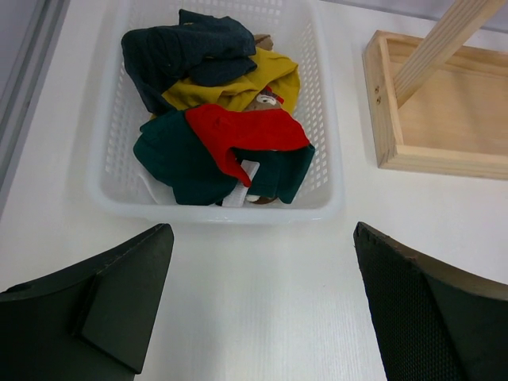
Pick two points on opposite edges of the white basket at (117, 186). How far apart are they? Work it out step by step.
Physical size: about 26.6 cm
Edges: (98, 111), (334, 111)
Apparent size = 334 - 98 = 236 px
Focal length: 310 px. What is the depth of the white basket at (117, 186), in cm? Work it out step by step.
Distance from the camera = focal length * physical size / apparent size = 310 * 26.6 / 236 = 34.9 cm
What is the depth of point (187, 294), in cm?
37.0
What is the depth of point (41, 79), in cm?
44.5
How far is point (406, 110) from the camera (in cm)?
53.0
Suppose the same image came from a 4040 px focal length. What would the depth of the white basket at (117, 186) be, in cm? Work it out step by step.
Distance from the camera = focal length * physical size / apparent size = 4040 * 26.6 / 236 = 455.4 cm
